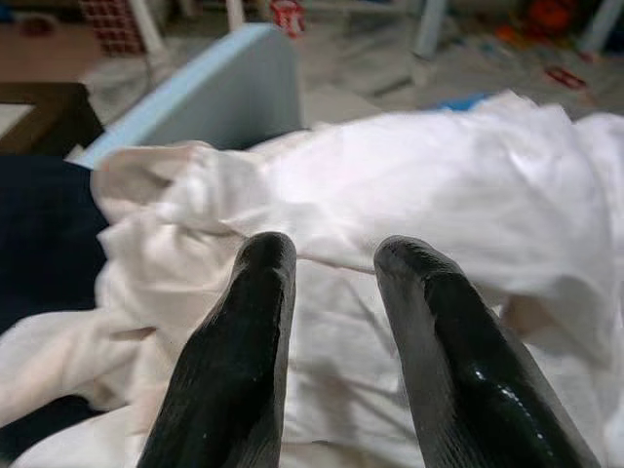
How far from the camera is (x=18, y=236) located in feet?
0.564

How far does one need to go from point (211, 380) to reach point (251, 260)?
2.6 centimetres

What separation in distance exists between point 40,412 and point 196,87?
0.217 m

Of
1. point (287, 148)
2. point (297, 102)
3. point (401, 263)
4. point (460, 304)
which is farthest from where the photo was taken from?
point (297, 102)

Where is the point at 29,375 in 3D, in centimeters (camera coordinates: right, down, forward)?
(-10.8, 5.2, 14.8)

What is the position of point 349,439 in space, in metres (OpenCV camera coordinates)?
(0.011, 0.078, 0.154)

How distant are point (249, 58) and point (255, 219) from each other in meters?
0.218

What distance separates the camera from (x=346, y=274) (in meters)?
0.165

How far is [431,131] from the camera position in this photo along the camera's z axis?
20.4 cm

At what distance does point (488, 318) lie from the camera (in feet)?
0.214

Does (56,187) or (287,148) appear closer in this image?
(56,187)

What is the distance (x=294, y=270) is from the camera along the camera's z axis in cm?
9.9

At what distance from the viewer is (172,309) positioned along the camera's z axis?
0.489 feet

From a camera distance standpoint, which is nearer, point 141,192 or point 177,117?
point 141,192

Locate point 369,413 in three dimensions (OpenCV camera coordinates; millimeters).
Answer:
(18, 68, 153)

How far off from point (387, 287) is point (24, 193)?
0.171 metres

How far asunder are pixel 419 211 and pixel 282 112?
0.885ft

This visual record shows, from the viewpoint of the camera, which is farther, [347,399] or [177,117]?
[177,117]

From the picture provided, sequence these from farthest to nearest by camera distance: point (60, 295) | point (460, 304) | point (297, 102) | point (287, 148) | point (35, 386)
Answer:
point (297, 102)
point (287, 148)
point (60, 295)
point (35, 386)
point (460, 304)

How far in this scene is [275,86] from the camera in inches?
14.88

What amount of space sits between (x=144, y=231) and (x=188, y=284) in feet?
0.088

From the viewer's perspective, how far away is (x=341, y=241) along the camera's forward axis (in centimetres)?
16.9

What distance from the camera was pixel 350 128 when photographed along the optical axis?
0.230m
